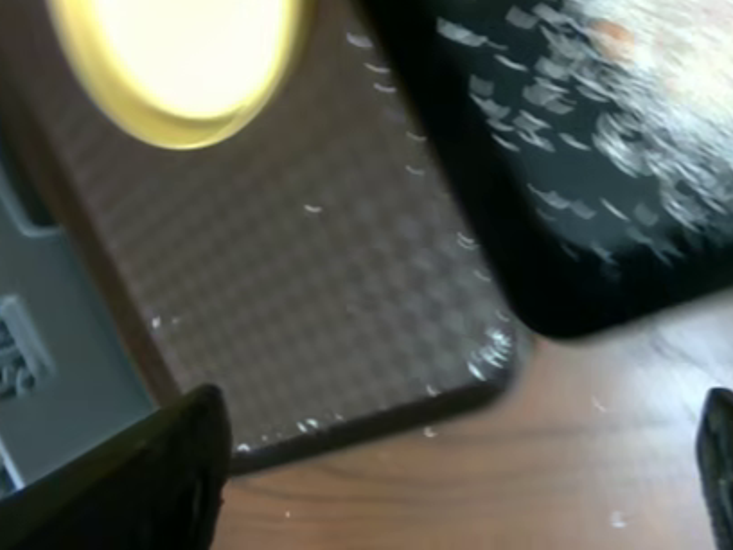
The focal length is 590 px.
**Is my hand over to the left of the black tray at column 588, row 277? Write 1 for yes and 0 for no.**
1

**would the gripper's fingertips end up short of the black tray at column 588, row 277 after going 30 cm forward? Write 1 for yes and 0 for no.**
0

